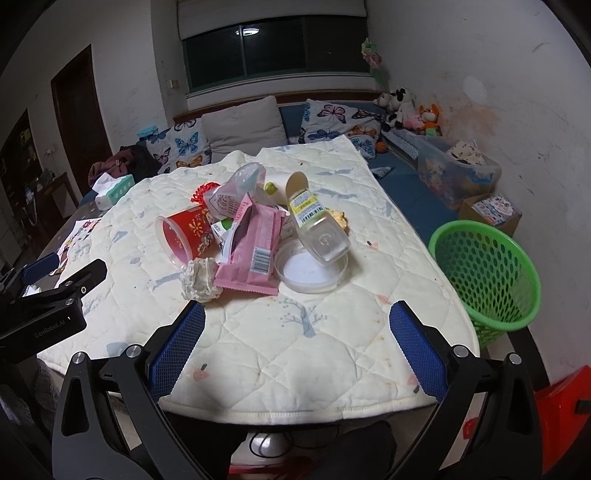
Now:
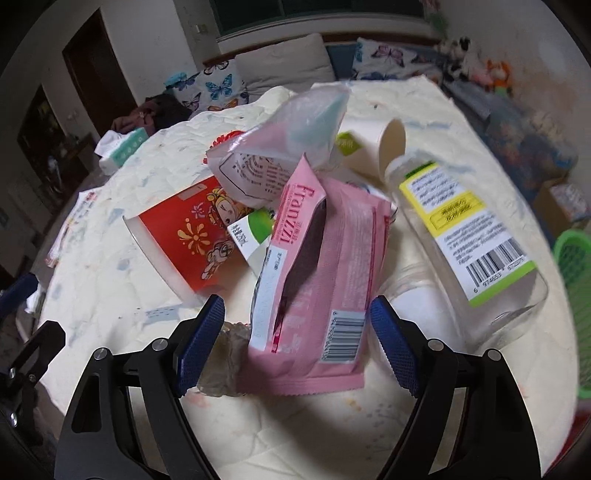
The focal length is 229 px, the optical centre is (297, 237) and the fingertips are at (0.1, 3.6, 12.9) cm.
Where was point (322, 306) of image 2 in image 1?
[250, 245]
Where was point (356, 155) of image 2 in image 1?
[275, 194]
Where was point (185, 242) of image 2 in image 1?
[192, 229]
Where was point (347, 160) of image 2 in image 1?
[272, 197]
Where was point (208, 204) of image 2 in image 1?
[202, 214]
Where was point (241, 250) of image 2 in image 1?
[217, 235]
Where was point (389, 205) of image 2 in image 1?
[284, 213]
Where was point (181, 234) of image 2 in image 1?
[190, 225]
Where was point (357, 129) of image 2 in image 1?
[275, 180]
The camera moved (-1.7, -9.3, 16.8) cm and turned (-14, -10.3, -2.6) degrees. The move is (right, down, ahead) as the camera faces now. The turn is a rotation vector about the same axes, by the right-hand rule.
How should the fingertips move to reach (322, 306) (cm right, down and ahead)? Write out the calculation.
Same point in image 1: (250, 245)
Lens distortion: small
Without the rotation = (250, 245) rotated by (14, 10.3, 2.6) degrees = (292, 187)
Disparity in y = 187 − 306 = -119 px
Pixels from centre = 187 − 237 = -50 px
Depth = (focal length × move down − pixels from centre × move ahead) ÷ disparity = (229 × (-9.3) − (-50) × 16.8) ÷ (-119) = (-2129.7 − (-840)) ÷ (-119) = -1289.7 ÷ (-119) = 10.8 cm
Right of the camera = (x − centre x) × depth ÷ focal length = (322 − 297) × 10.8 ÷ 229 = 1.2 cm
Down from the camera = (y − centre y) × depth ÷ focal length = (306 − 237) × 10.8 ÷ 229 = 3.3 cm
Offset = (right, down, depth) − fingertips = (1.2, 3.3, 10.8) − (0.1, 3.6, 12.9) = (1.1, -0.3, -2.1) cm
Between the fingers? yes
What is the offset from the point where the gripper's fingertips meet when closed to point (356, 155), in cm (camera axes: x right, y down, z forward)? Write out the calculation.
Same point in image 1: (275, 194)
Lens distortion: too large to triangulate
Depth by eye ≈ 19.4 cm
Right of the camera ≈ 5.4 cm
Down from the camera ≈ -7.5 cm
Offset = (right, down, depth) − fingertips = (5.4, -7.5, 19.4) − (0.1, 3.6, 12.9) = (5.3, -11.1, 6.5) cm
Between the fingers? no
